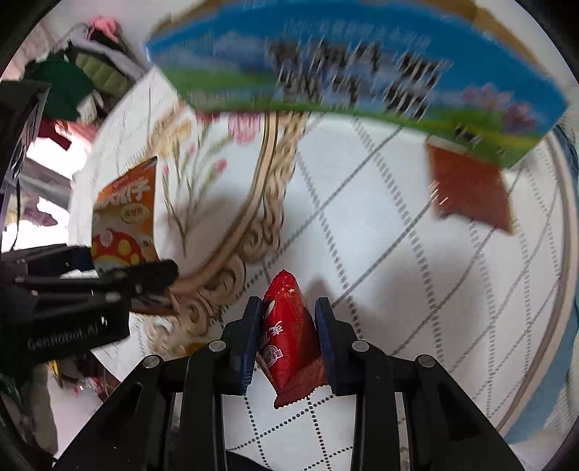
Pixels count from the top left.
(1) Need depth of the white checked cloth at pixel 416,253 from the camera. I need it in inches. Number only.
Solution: 6.0
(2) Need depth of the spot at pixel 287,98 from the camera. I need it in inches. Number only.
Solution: 6.5
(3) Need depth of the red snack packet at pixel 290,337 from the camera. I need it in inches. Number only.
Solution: 3.5
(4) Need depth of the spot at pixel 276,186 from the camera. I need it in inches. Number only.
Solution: 7.3
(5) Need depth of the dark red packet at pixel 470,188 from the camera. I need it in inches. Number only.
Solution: 5.5
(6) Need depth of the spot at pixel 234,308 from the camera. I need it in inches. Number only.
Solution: 7.1
